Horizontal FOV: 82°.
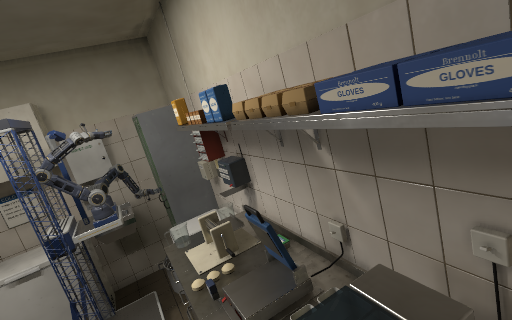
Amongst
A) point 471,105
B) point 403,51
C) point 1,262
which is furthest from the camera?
point 1,262

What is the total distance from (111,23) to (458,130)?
9.160 ft

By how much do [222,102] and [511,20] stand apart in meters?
0.933

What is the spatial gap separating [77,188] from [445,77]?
7.333 feet

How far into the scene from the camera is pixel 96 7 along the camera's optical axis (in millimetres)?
2166

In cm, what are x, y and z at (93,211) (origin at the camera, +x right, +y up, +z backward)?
(-115.4, -36.6, -209.5)

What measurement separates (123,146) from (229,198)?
4.822ft

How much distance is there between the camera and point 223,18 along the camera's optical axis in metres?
1.561

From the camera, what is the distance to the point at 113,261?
3.311 m

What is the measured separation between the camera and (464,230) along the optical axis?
786 mm

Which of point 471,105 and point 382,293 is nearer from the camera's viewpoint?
point 471,105

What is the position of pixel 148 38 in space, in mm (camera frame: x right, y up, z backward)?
(-1175, 1328, -3223)

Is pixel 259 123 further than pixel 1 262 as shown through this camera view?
No

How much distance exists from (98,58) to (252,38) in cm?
240.7

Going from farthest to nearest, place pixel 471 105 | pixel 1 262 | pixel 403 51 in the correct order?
pixel 1 262 > pixel 403 51 > pixel 471 105

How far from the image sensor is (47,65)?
2894 millimetres

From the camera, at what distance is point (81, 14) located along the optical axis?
2.213 metres

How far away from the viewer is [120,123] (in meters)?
3.224

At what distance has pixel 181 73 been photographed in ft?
8.259

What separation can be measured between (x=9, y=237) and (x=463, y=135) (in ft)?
12.161

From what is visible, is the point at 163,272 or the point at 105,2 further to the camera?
the point at 163,272

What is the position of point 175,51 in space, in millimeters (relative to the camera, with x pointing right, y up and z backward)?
(-675, 910, -2473)

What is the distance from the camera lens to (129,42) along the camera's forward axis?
3.199 meters
